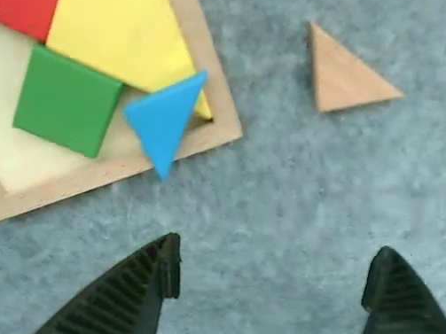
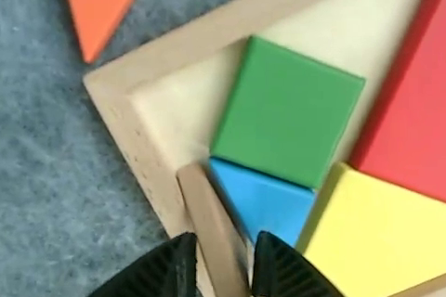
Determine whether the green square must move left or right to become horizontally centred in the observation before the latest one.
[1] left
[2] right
[2] right
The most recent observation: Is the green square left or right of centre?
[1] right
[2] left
[1] right
